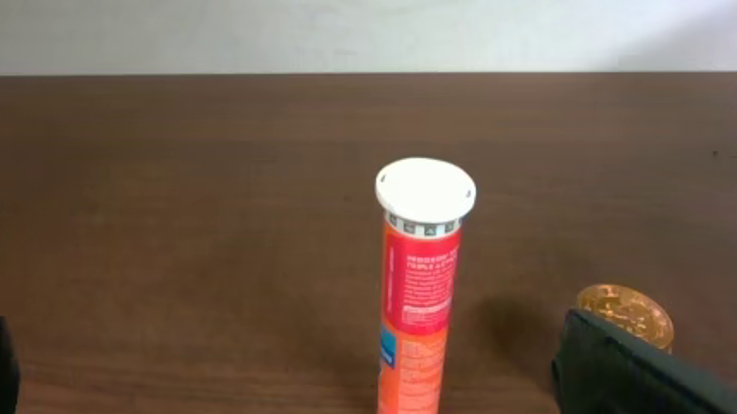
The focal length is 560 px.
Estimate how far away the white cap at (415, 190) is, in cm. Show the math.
Actual size ≈ 3.2 cm
Opposite edges: (377, 190), (475, 190)
Apparent size = 475 - 377 = 98 px
Distance from the camera = focal length × actual size / apparent size = 560 × 3.2 / 98 = 18.3 cm
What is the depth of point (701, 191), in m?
0.401
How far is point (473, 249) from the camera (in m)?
0.365
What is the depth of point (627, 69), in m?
0.583
